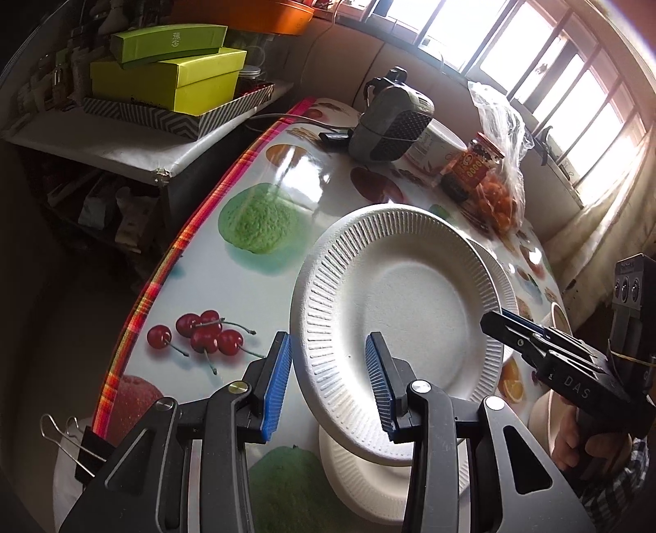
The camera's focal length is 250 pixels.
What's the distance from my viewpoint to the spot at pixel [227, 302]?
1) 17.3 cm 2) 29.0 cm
1) 17.3 cm

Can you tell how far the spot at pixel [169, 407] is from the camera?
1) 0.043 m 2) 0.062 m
2) 0.062 m

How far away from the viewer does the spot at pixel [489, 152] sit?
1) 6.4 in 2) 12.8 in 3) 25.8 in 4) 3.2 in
2) 12.8 in

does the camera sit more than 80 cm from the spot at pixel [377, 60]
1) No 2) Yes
1) No

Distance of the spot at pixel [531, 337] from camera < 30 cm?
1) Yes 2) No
1) Yes

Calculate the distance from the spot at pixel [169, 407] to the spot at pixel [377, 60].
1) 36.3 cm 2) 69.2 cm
2) 69.2 cm

